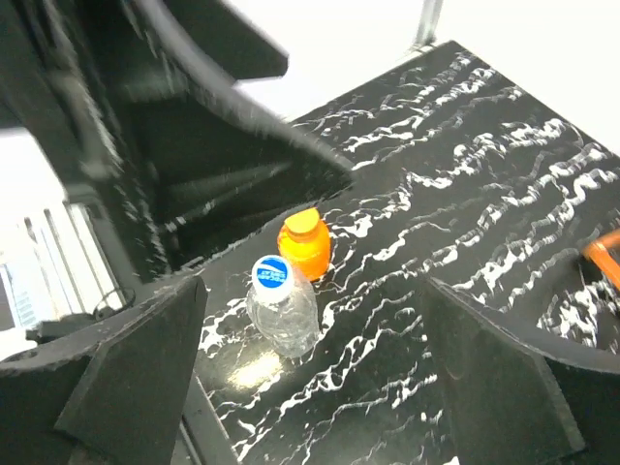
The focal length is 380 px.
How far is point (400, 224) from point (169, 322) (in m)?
0.471

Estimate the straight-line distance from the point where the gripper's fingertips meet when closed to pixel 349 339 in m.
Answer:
0.347

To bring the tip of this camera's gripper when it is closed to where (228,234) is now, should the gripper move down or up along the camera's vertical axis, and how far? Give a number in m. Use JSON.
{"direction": "up", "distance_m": 0.020}

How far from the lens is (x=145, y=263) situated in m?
0.116

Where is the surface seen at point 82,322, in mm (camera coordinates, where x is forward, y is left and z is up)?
(363, 223, -83)

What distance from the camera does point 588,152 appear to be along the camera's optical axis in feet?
1.978

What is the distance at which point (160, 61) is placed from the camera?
3.31 inches

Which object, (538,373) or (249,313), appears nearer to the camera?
(538,373)

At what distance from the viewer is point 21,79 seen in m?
0.091

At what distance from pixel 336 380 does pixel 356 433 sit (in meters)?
0.061

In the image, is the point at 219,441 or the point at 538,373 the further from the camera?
the point at 219,441

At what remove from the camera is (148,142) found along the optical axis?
9.5 centimetres

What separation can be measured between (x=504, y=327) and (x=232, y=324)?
0.436 metres

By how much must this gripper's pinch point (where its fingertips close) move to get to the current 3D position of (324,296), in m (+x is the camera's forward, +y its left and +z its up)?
(0.353, -0.015, -0.060)

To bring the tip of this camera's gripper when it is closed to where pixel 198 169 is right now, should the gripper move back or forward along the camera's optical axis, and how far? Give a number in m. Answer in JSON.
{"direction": "back", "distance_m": 0.041}

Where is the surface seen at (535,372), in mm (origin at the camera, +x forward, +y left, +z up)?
(70, -42, -25)

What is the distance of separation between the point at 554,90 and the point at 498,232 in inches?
11.56

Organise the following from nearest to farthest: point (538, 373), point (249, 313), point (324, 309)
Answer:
point (538, 373) → point (249, 313) → point (324, 309)

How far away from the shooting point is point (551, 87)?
631 millimetres

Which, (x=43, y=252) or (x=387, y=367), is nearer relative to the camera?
(x=387, y=367)

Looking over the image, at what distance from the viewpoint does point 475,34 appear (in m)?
0.703

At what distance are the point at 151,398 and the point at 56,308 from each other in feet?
1.665

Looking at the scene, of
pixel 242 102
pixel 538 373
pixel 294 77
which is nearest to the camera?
pixel 538 373

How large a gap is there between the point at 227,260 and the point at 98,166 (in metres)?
0.451

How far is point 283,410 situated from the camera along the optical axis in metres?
0.439

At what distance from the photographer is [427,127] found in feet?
2.097

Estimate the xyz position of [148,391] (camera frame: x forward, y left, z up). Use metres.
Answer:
(0.100, 0.044, -0.041)
